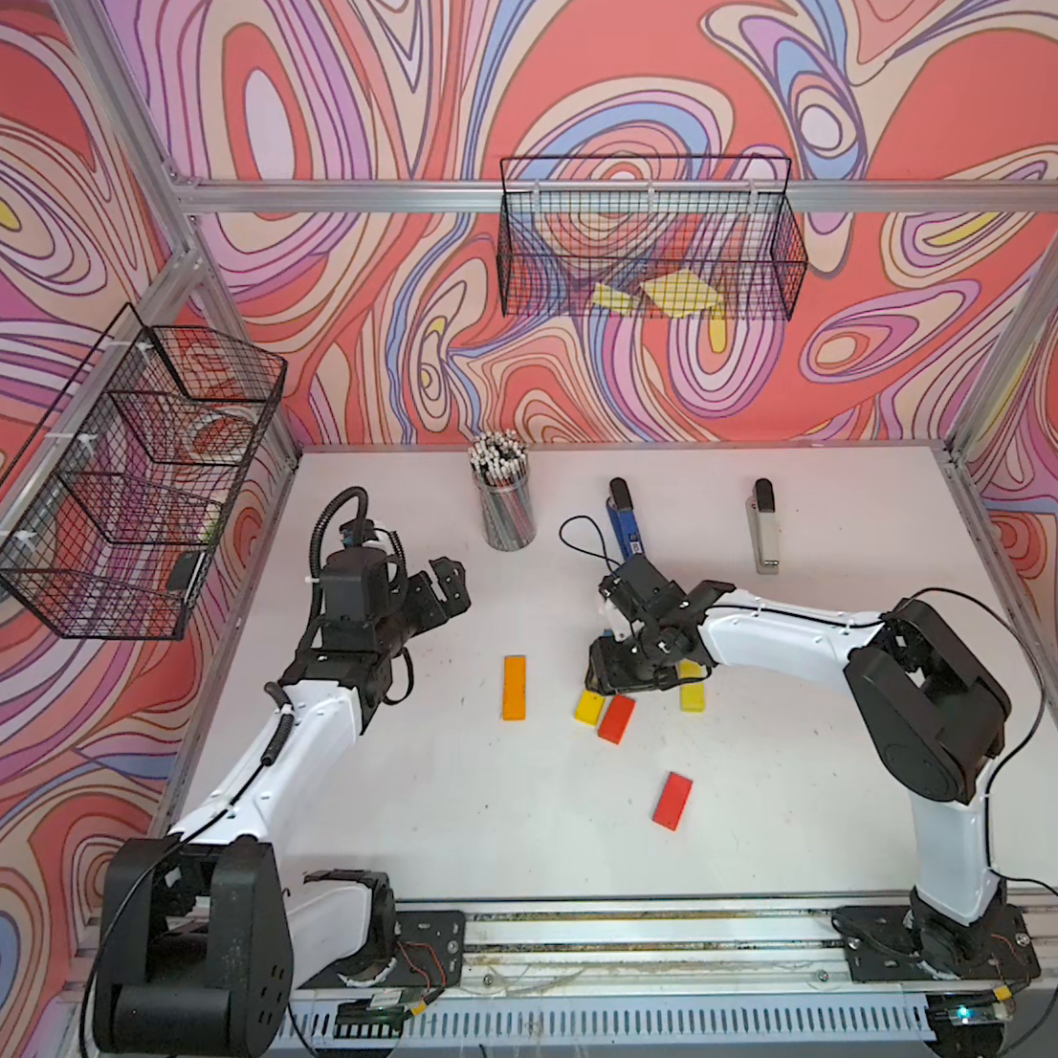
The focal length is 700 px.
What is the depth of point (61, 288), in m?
0.74
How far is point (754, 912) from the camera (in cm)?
78.1
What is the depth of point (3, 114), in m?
0.67
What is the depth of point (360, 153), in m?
0.89
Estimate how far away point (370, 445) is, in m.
1.27
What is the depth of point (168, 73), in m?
0.81
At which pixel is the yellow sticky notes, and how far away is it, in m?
(684, 295), 0.929 m
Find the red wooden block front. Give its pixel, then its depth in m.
(668, 812), 0.838 m
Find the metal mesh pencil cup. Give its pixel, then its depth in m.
(500, 461), 0.956 m
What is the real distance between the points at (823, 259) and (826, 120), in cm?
19.3
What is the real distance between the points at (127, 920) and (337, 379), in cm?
88.5
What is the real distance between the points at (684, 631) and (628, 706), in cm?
27.7
